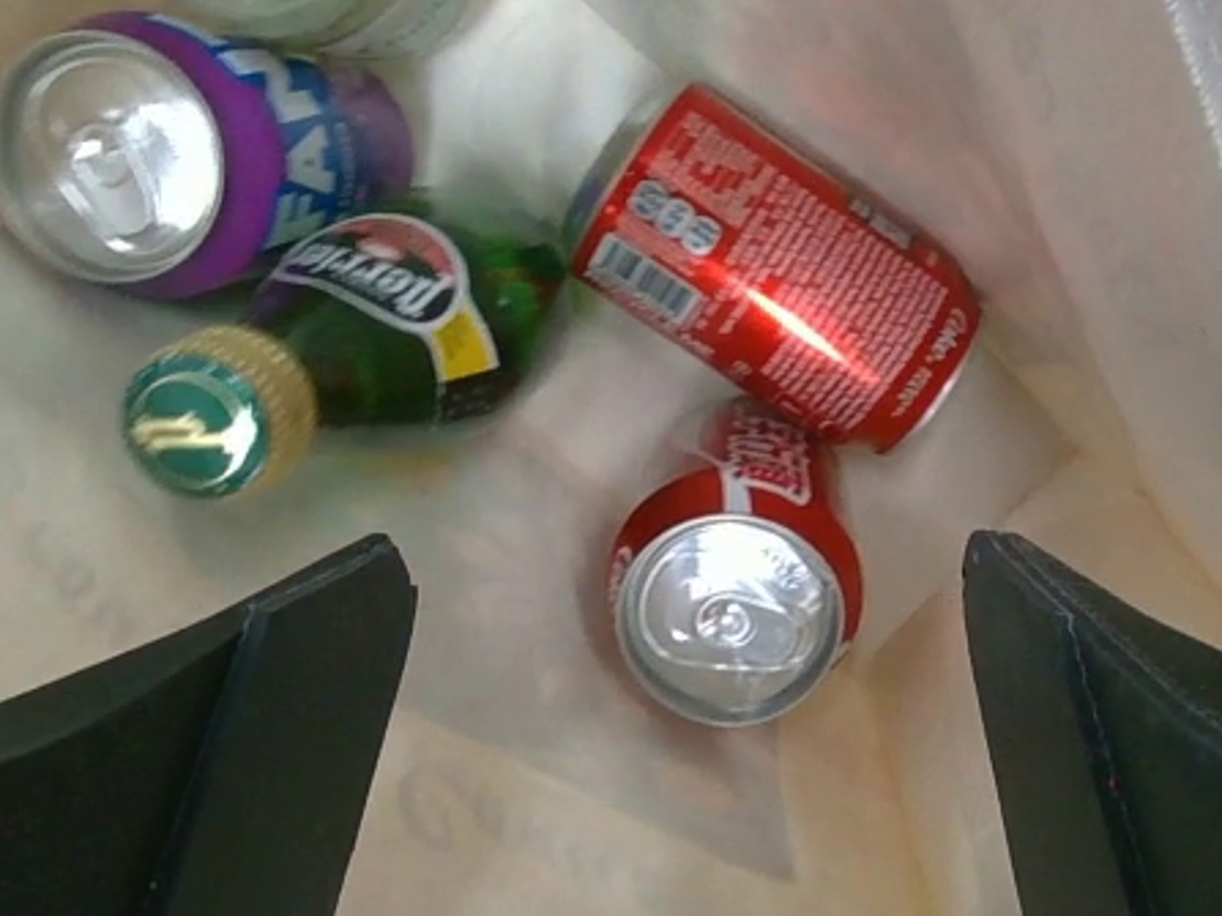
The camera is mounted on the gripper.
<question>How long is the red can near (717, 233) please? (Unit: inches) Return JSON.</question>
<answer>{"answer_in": 4.4}</answer>
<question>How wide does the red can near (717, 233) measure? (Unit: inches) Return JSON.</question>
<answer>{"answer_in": 2.4}</answer>
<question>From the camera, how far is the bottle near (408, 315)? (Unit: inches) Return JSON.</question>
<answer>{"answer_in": 8.9}</answer>
